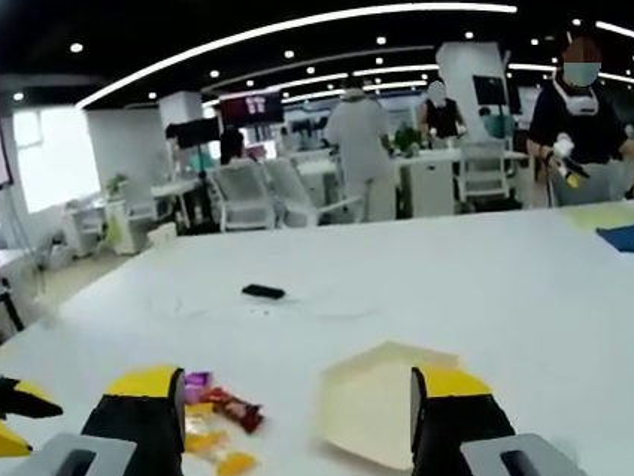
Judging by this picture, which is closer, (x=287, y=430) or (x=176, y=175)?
(x=287, y=430)

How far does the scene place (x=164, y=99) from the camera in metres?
5.34

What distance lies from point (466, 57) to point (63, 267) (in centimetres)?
738.4

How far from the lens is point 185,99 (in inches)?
206.46

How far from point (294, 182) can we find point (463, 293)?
1447mm

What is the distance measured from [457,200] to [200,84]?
16.552 feet

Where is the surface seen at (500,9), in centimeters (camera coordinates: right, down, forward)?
(242.8, -286.6, 274.3)

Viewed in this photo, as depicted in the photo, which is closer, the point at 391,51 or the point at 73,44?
the point at 73,44

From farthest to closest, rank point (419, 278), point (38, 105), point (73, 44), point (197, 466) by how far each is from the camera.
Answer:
point (38, 105), point (73, 44), point (419, 278), point (197, 466)

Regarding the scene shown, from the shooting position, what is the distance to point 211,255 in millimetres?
1042

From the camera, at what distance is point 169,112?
5397 mm

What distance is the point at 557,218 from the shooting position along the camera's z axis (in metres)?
0.88

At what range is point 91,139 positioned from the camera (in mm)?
4410

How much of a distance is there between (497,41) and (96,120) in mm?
7434

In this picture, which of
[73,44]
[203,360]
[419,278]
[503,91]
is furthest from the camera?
[503,91]

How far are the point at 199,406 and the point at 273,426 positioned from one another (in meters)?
0.11

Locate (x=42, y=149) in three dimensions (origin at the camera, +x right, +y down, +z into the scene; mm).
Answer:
(-4367, -1364, 3479)

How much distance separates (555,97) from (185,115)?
5.85m

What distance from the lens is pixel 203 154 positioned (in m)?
3.97

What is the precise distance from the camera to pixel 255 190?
2.21 m

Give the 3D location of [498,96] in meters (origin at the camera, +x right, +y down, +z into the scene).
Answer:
(2.215, -1.658, 3.061)

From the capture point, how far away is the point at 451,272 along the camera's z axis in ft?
2.28

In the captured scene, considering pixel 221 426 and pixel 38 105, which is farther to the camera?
pixel 38 105
